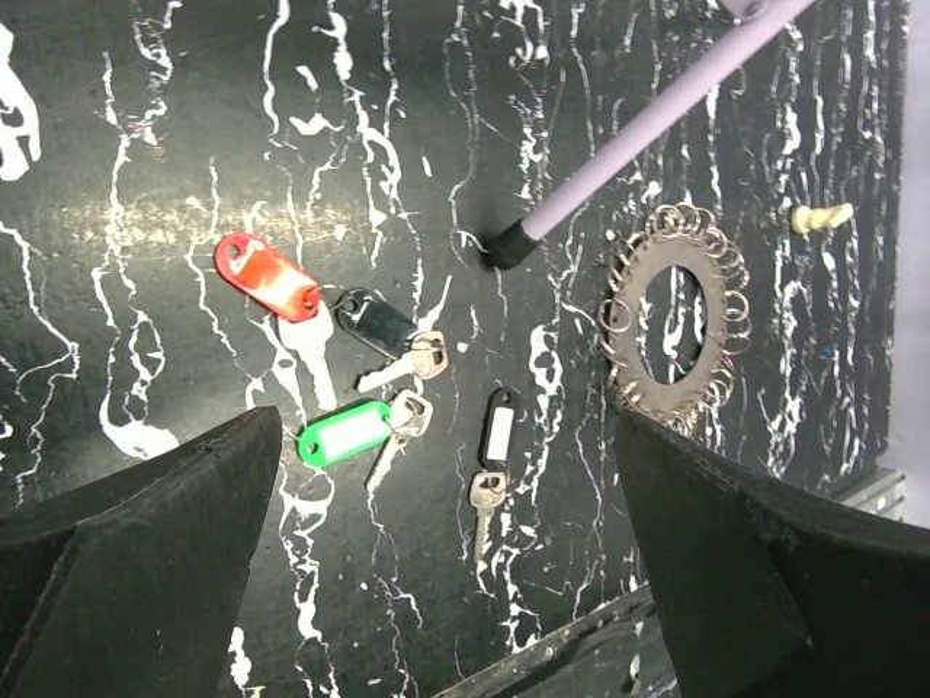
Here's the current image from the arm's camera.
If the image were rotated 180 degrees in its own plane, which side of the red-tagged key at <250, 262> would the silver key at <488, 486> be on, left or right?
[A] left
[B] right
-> [A] left
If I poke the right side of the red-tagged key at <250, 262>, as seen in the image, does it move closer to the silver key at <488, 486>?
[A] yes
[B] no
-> [B] no
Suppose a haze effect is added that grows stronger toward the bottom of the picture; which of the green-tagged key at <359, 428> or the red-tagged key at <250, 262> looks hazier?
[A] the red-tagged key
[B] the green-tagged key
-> [B] the green-tagged key
